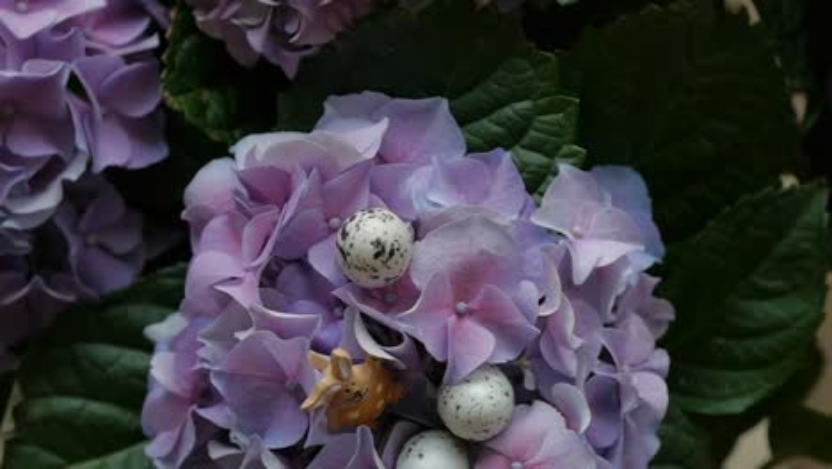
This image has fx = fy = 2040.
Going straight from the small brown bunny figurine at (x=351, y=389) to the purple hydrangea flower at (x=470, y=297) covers 48 mm.
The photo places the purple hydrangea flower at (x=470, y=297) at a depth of 609 mm.
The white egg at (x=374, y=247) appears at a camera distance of 591 mm.
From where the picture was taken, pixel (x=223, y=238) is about 634 mm away.
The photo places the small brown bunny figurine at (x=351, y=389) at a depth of 589 mm.
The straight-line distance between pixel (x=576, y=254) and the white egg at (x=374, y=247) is 70 mm.
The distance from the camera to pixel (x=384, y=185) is 627 mm.
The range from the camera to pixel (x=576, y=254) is 625 mm.
